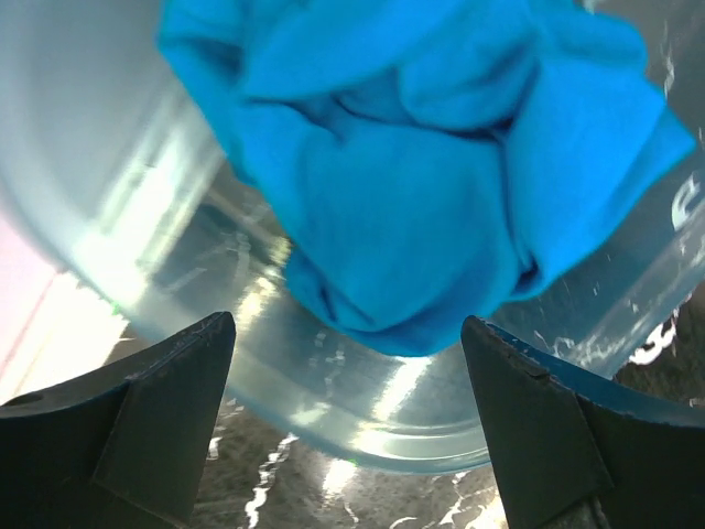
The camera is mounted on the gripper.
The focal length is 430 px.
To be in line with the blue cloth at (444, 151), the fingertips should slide 4 centimetres to the right.
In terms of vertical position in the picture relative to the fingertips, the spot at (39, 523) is further down.
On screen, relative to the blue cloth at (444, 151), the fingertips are lower.
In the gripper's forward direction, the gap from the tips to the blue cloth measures 6 centimetres.
